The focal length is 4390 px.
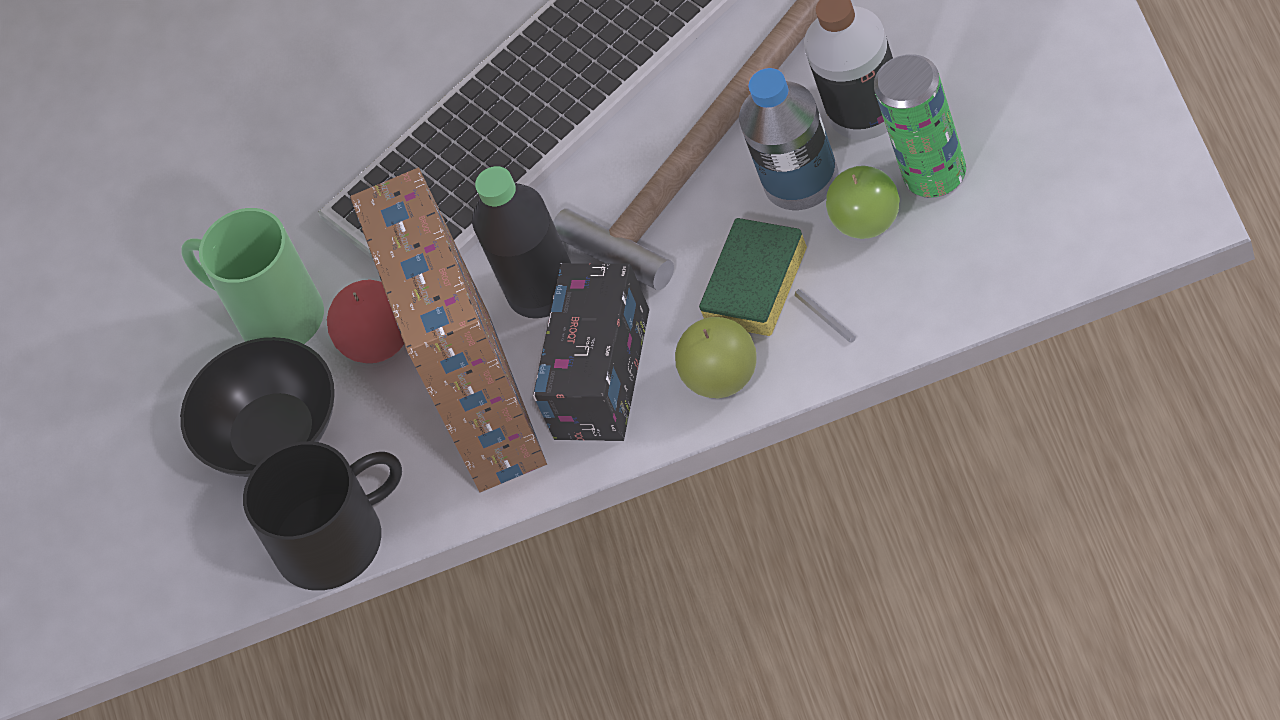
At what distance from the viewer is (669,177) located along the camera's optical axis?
3647mm

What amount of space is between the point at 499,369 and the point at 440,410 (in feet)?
0.19

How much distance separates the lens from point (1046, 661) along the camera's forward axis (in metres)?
4.22

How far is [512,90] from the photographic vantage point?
374.6 cm

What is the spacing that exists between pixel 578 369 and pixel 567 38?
0.38 m

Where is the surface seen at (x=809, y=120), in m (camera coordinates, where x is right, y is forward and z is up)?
(0.137, 3.554, 0.194)

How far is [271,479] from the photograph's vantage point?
11.598 ft

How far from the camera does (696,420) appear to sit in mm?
3538

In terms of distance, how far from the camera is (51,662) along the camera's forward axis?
11.675ft

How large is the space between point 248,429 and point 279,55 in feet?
1.28

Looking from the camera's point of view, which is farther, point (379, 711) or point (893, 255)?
point (379, 711)

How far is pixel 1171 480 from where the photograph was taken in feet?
14.11

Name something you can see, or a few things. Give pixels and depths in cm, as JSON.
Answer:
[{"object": "sponge", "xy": [754, 275], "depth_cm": 356.9}, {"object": "can", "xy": [920, 125], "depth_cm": 351.6}]

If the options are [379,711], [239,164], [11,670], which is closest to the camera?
[11,670]

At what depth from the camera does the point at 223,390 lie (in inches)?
143.37

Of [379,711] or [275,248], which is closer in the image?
[275,248]

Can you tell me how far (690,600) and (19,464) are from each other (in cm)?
90.1

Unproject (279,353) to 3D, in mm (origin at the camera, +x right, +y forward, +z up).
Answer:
(-298, 3636, 5)
